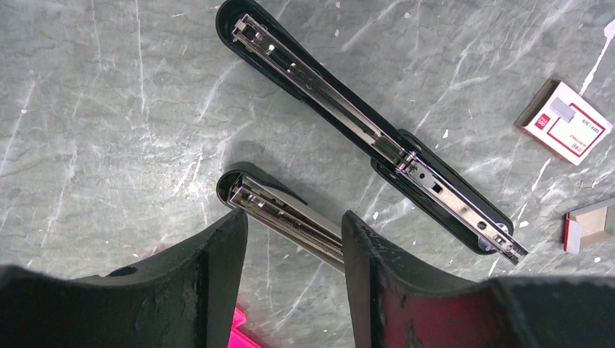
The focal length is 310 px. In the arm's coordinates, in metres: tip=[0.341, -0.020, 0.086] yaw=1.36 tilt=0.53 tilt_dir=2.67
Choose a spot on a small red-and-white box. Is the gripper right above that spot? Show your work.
Small red-and-white box: pixel (560, 119)
Spot straight below the gripper: (281, 159)
Offset right in the picture ~ 0.208 m
Offset up in the picture ~ 0.027 m
Picture right, in the arm's axes = (cos(yaw), sin(yaw)) = (cos(1.36), sin(1.36)) = (0.209, 0.978)
Picture up, in the arm's axes = (-sin(yaw), cos(yaw)) = (-0.978, 0.209)
Move = offset right * picture right + offset up * picture up = 0.208 * (0.209, 0.978) + 0.027 * (-0.978, 0.209) = (0.017, 0.209) m
Goal = tip + move = (0.341, -0.020) + (0.017, 0.209) = (0.358, 0.189) m
Length of the move = sqrt(0.017**2 + 0.209**2) = 0.210 m
Lined up (within 0.02 m)? 0.210 >= 0.02, so no
